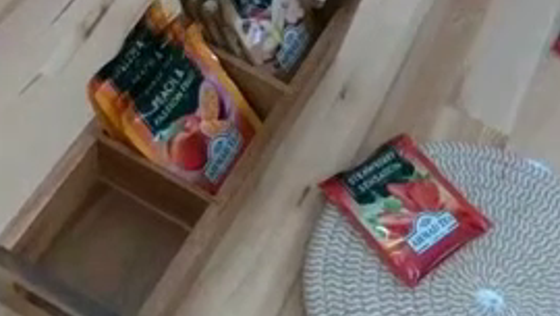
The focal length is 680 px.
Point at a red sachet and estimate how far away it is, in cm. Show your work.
Pixel: (409, 211)
Edge pixels: (365, 160), (447, 254)
Size in pixels = √((447 - 365)² + (254 - 160)²) = 125 px
Actual size ≈ 6.8 cm
Depth = focal length × actual size / size in pixels = 680 × 6.8 / 125 = 37.0 cm
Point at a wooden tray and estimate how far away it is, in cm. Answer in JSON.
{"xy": [96, 260], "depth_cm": 33.9}
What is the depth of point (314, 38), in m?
0.389
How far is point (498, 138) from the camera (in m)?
0.410
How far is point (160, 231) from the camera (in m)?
0.348
